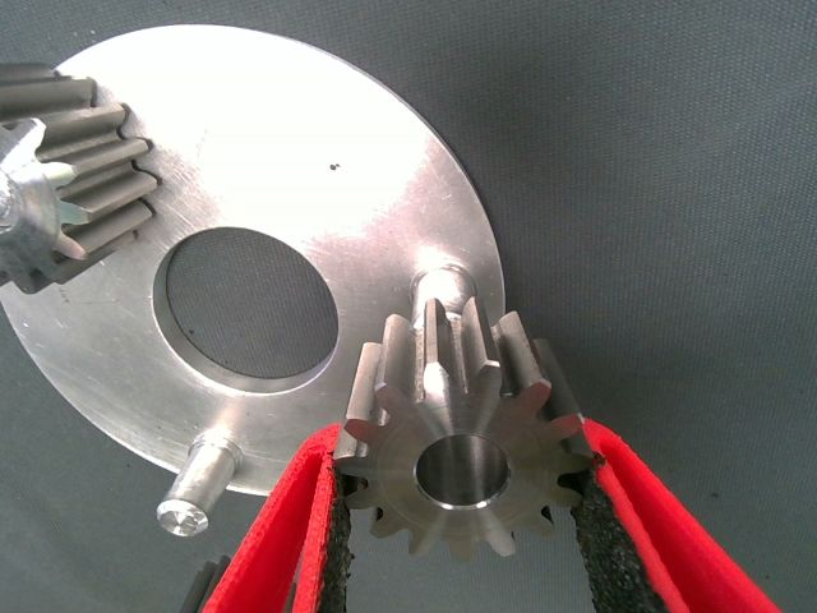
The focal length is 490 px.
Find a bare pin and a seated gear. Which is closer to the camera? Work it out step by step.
Bare pin: pixel (203, 485), depth: about 13.8 cm
Seated gear: pixel (65, 166), depth: about 8.5 cm
Comparison: 8.5 < 13.8
Closer to the camera: seated gear
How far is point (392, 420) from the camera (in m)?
0.075
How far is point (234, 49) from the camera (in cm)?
9.9
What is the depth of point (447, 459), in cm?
8.6
